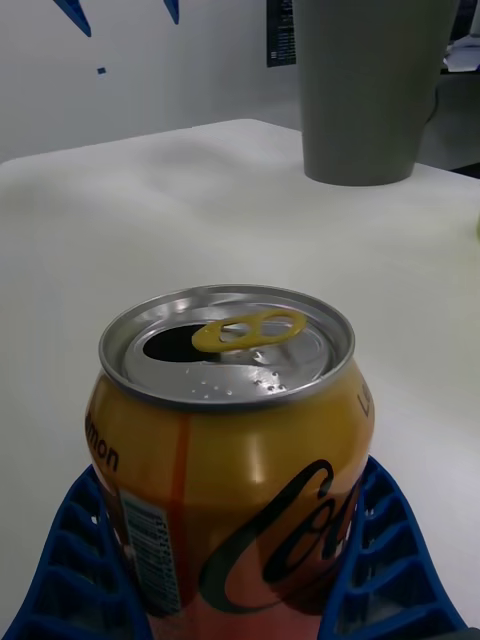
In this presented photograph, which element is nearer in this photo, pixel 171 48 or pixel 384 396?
pixel 384 396

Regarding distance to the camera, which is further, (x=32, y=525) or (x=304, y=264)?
(x=304, y=264)

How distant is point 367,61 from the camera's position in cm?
44.1

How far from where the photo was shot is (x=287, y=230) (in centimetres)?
44.7

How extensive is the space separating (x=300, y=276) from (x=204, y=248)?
0.115 meters

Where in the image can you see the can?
(229,450)

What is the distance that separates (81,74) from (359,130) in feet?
3.319

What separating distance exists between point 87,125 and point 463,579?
4.573 ft

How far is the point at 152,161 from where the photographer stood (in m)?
0.755

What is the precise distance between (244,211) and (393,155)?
0.208 metres

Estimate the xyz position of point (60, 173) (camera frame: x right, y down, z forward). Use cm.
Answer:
(-32.8, -28.0, 72.9)

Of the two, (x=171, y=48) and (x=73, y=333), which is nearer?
(x=73, y=333)

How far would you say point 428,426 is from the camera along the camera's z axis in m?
0.214

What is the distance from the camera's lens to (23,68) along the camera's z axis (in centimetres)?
107.7

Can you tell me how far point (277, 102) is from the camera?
1419 mm

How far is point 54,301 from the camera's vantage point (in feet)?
1.154

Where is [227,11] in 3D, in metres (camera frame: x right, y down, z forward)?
(-0.026, -0.974, 1.211)

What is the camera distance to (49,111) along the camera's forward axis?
1.156m
